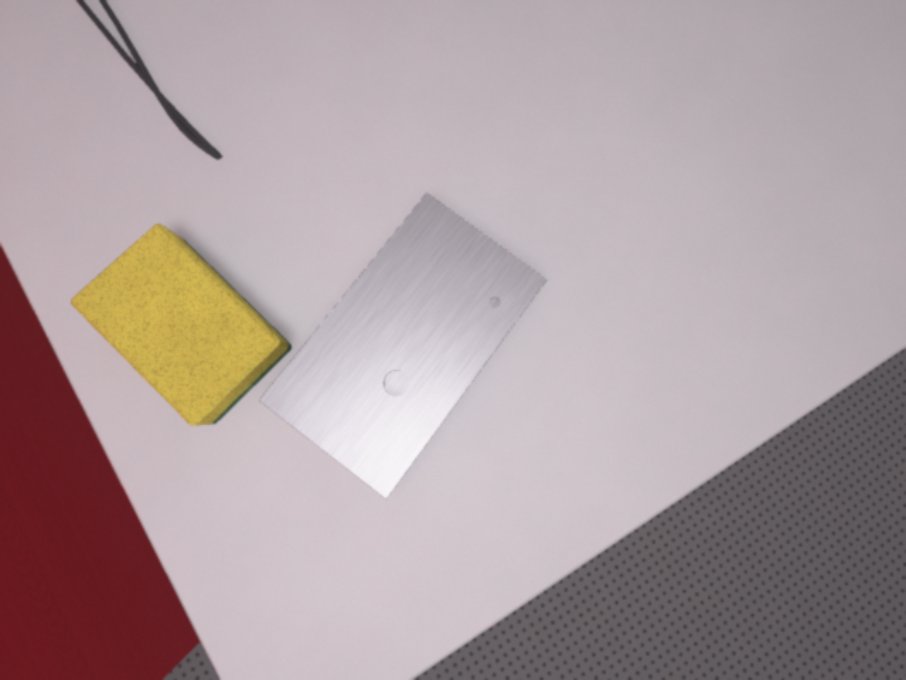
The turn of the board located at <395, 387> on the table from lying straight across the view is 53°.
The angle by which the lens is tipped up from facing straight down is 9°.
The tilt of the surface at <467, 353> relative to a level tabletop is 0°.
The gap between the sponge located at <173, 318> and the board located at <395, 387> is 1 cm.
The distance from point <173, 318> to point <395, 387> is 12 cm.
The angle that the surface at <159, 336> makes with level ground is 0°.
